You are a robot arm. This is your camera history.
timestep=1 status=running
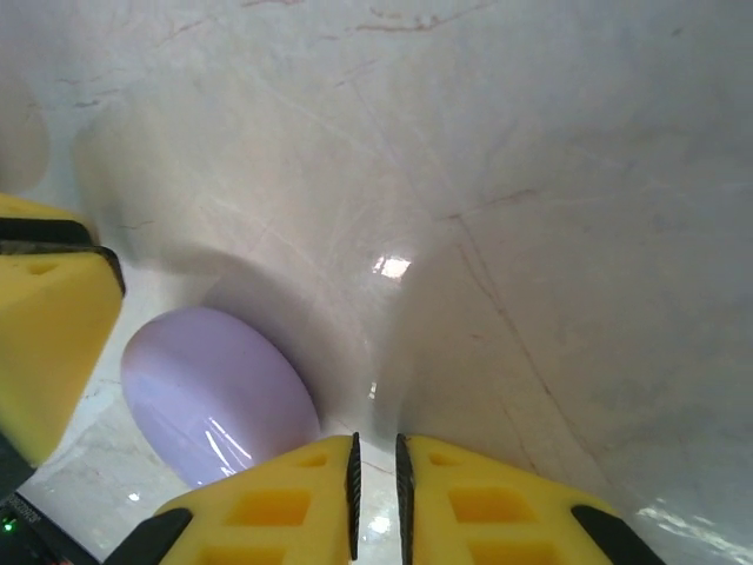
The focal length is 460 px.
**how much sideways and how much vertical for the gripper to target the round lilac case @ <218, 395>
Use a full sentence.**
To face the round lilac case @ <218, 395> head-on, the hand should translate 1.2 inches to the left and 0.7 inches up.

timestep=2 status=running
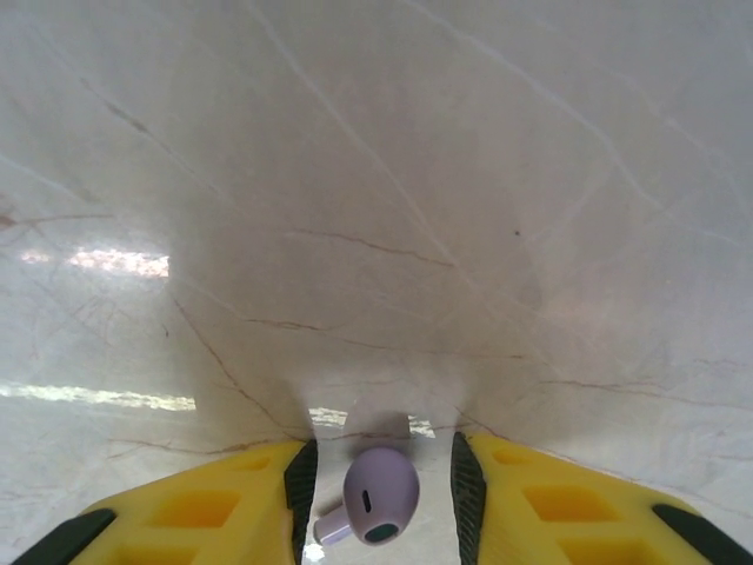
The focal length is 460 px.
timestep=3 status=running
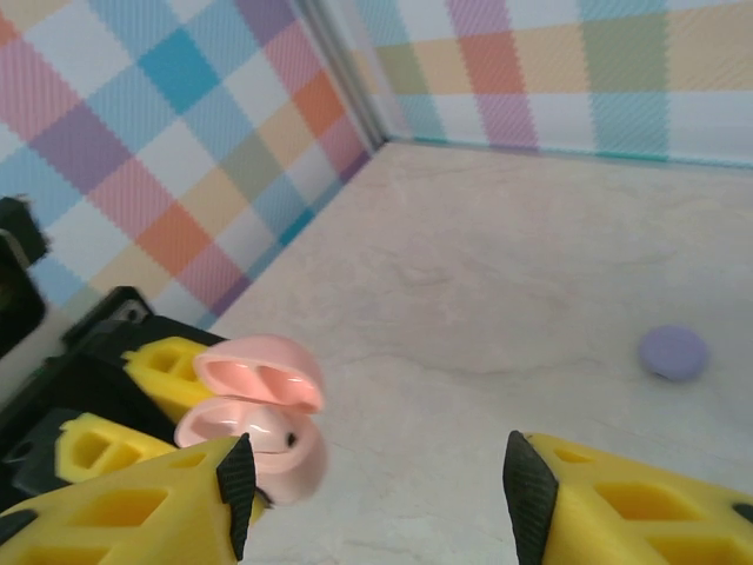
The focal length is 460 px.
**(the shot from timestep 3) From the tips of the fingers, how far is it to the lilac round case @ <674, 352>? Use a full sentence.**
The gap between the jaw tips and the lilac round case @ <674, 352> is about 15.4 inches.

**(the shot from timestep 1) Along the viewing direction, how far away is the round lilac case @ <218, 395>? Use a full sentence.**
The distance between the lens and the round lilac case @ <218, 395> is 3.3 inches.

